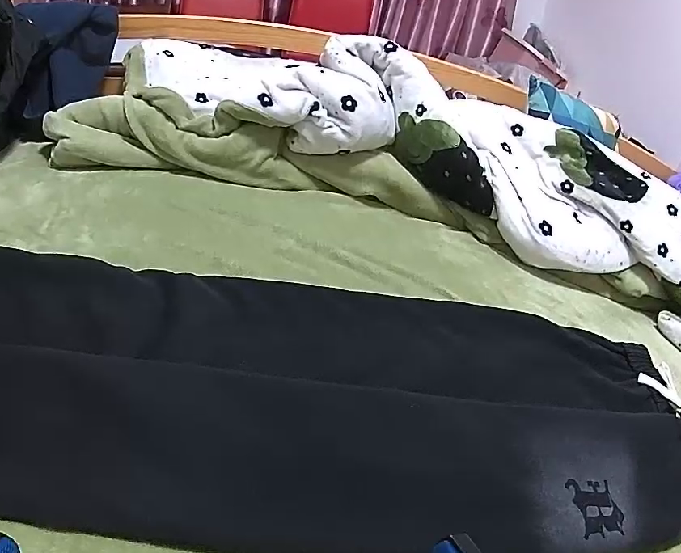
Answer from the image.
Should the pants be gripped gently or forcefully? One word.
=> Gently
Work out which of the surface at (33, 386) and the surface at (439, 73) is closer to the camera.
=> The surface at (33, 386)
how far the black pants located at (202, 402) from the surface at (417, 361)
Use cm.
=> 22.9 cm
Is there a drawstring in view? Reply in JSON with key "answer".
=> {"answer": "yes"}
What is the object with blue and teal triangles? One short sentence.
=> It looks like a pillow or cushion.
